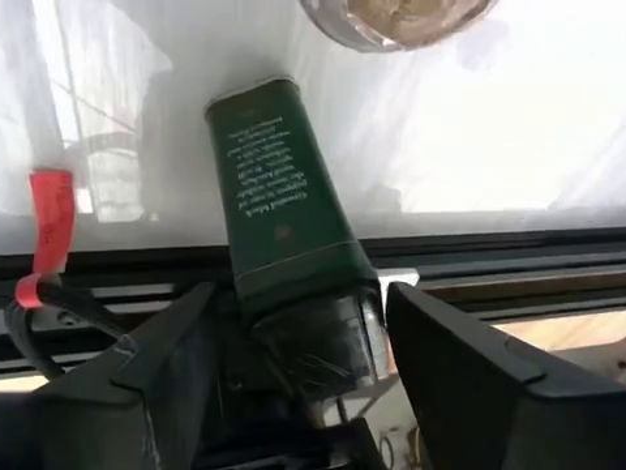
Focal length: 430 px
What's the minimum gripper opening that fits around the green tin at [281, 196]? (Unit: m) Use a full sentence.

The green tin at [281, 196] measures 0.028 m across.

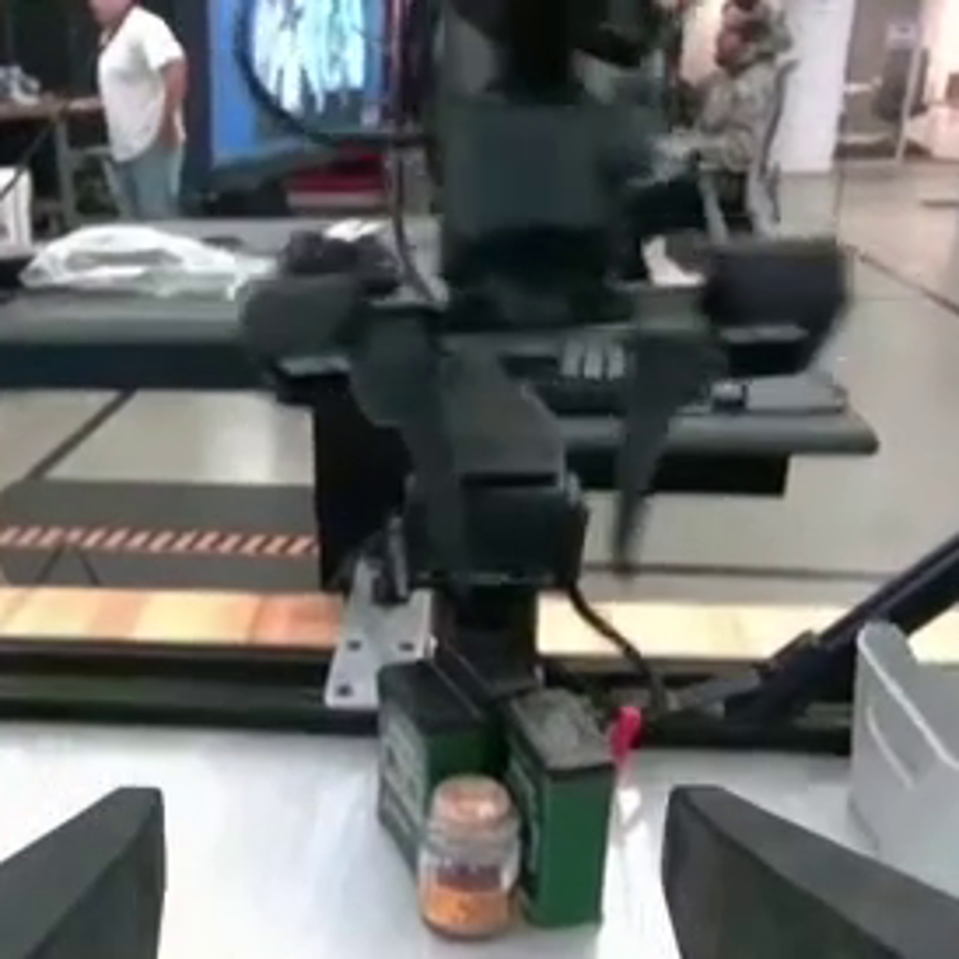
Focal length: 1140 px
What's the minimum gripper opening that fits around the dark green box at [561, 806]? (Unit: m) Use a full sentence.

The dark green box at [561, 806] measures 0.037 m across.

